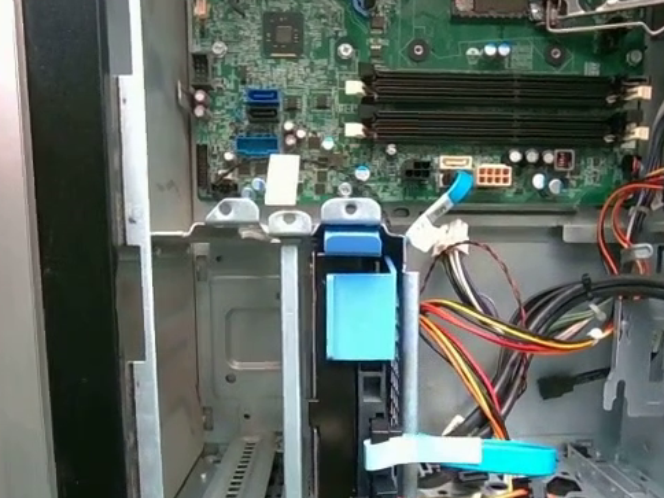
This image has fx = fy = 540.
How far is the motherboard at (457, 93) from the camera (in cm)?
28.0
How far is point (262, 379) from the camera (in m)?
0.322
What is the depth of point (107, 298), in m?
0.142
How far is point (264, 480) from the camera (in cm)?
25.3
